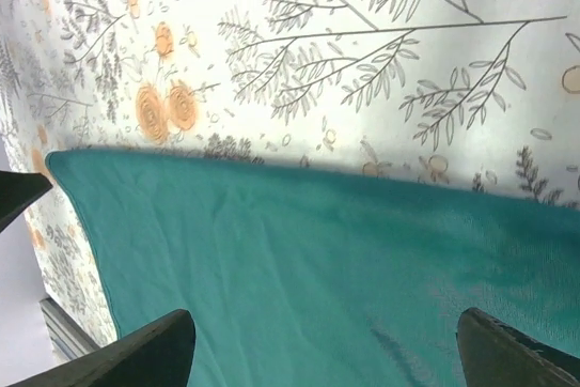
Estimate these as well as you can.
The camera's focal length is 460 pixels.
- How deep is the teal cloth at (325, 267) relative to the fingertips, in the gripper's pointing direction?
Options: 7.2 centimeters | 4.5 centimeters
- 7.2 centimeters
